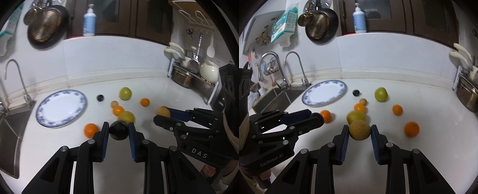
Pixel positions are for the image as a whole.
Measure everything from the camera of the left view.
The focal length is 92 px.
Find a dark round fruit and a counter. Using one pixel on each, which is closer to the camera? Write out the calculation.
Dark round fruit: at (118, 132), depth: about 11.6 cm
Counter: at (157, 92), depth: about 43.9 cm
Comparison: 11.6 < 43.9
Closer: dark round fruit
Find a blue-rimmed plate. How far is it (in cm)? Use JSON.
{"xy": [61, 108], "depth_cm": 30.1}
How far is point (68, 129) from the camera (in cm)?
23.4
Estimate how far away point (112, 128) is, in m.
0.120
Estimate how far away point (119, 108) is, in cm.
28.6
